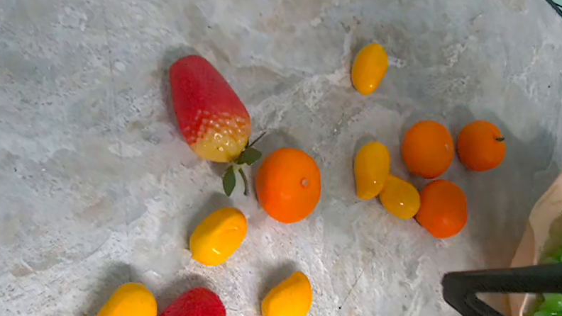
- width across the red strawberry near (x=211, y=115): 0.036 m
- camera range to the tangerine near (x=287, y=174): 0.283 m
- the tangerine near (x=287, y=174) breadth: 0.039 m
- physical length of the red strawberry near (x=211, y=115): 0.060 m
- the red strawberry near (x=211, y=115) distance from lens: 0.257 m
